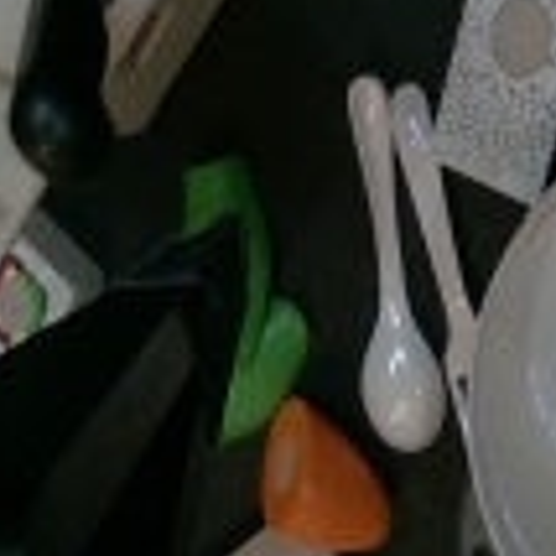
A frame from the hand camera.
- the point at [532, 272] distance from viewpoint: 9.2 in
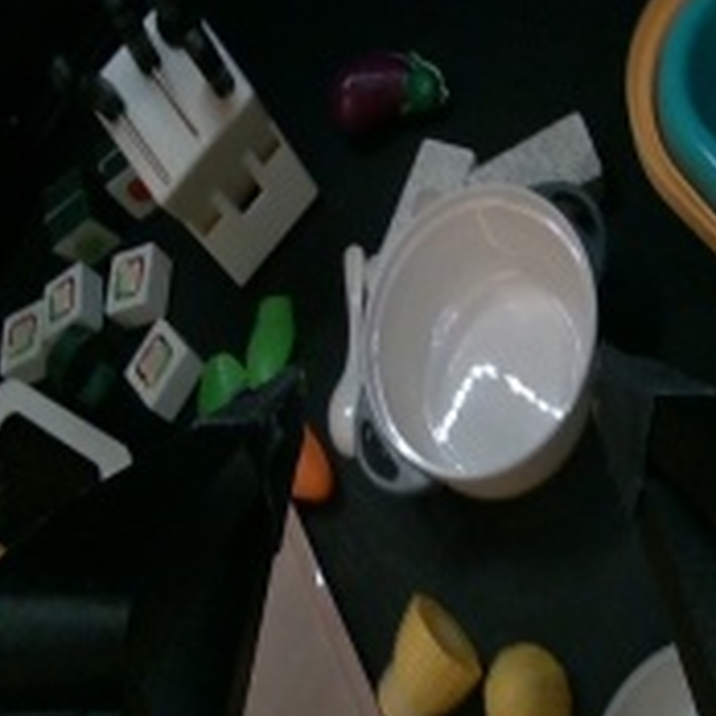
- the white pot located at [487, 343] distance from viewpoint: 14.2 in
